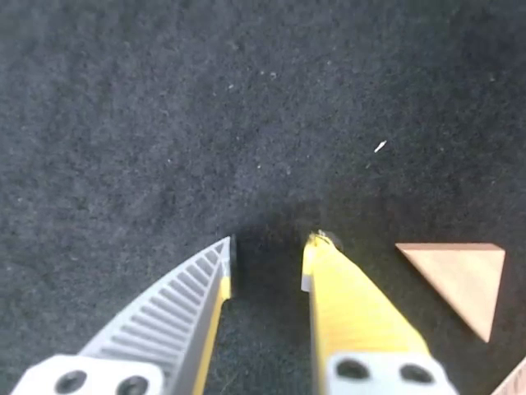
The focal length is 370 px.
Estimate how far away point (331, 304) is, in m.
0.092
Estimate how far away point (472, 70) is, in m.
0.114
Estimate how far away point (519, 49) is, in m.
0.113
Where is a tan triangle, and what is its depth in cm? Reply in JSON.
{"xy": [460, 281], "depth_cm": 12.3}
